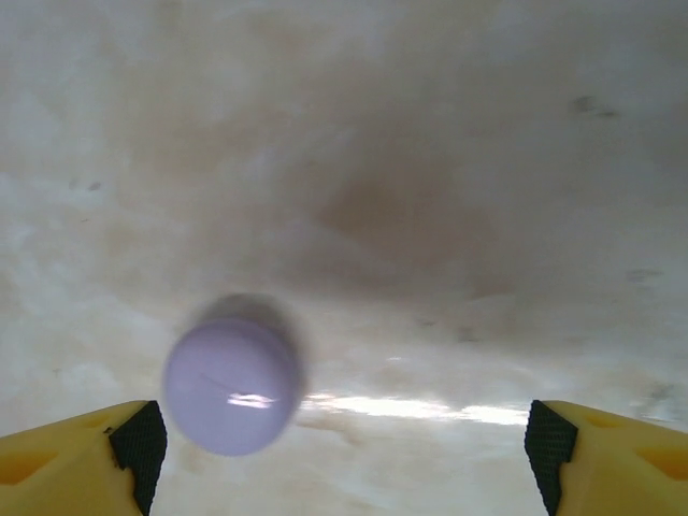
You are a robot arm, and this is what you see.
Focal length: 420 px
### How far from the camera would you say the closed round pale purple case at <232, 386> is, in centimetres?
14.4 cm.

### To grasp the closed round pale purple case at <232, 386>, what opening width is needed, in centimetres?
4.9 cm.

